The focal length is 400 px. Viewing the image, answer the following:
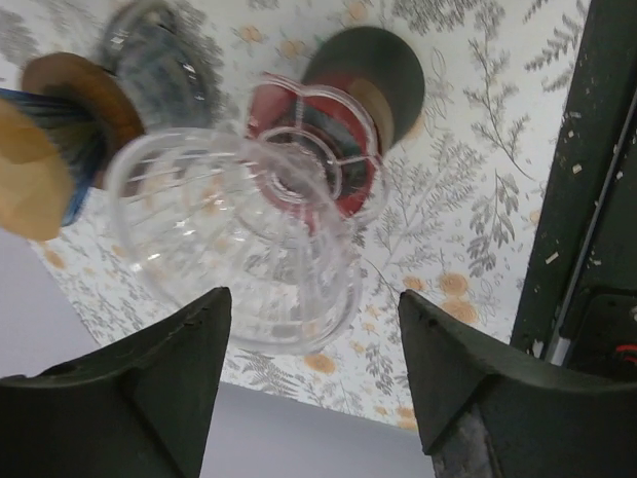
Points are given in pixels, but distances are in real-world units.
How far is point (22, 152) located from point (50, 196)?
28 millimetres

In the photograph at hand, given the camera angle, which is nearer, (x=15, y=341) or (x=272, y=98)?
(x=272, y=98)

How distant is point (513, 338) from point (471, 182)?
0.191m

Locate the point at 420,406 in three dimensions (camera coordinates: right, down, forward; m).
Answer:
(0.030, 0.048, 0.115)

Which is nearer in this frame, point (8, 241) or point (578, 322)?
point (578, 322)

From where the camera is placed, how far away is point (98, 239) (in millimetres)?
556

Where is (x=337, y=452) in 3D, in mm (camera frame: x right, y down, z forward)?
(31, 352, 652)

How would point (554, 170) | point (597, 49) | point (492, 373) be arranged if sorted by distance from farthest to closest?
point (554, 170), point (597, 49), point (492, 373)

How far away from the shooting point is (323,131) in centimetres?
19.9

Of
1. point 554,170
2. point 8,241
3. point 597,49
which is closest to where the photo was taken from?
point 597,49

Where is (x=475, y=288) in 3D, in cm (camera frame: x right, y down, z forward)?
(15.1, 4.8, 38.5)

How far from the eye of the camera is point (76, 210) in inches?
9.94

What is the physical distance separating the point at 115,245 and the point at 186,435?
0.516 meters

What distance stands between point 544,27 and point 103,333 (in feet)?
2.613

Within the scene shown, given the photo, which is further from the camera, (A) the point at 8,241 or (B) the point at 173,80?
(A) the point at 8,241

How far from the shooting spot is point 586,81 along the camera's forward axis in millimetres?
259

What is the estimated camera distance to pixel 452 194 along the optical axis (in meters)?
0.335

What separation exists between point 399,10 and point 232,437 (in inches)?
26.98

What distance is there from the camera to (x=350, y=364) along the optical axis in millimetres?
531

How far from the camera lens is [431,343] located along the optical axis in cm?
10.4

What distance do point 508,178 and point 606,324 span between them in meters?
0.172

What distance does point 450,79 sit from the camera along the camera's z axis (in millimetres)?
283

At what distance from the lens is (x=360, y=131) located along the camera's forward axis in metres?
0.199
